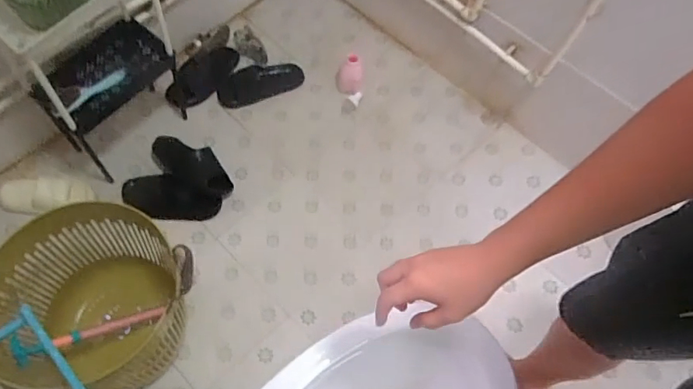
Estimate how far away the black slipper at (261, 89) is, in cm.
148.3
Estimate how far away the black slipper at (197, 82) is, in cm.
145.2
